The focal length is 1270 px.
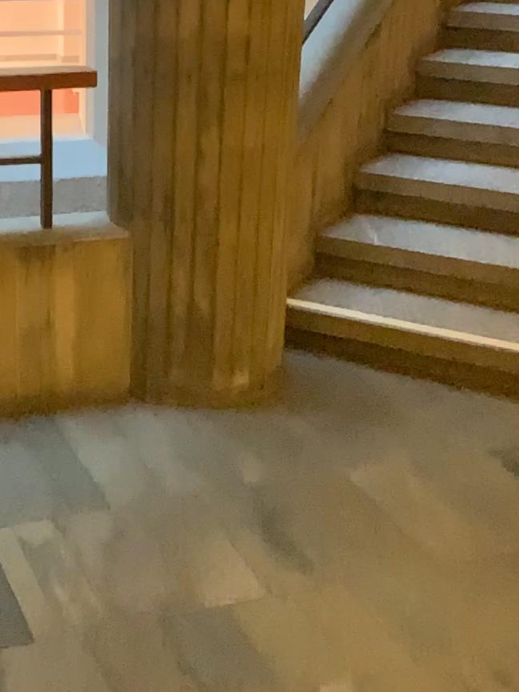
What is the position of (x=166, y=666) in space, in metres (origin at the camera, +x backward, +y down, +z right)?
(-2.49, 0.61, -0.18)

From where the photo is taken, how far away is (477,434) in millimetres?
3568

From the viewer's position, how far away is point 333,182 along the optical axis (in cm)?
442

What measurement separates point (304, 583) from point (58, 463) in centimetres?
80

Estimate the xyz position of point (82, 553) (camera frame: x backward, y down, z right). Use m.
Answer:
(-2.87, 0.46, -0.40)

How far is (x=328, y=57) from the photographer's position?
171 inches

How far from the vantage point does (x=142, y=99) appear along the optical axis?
3.32m

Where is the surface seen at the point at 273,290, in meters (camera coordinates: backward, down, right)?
(-3.60, -0.16, 0.04)

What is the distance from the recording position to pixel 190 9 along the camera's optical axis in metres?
3.24

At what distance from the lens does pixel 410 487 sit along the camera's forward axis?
128 inches

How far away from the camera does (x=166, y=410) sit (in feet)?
11.8

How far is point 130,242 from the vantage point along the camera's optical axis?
3.48m

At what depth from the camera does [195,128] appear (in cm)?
337
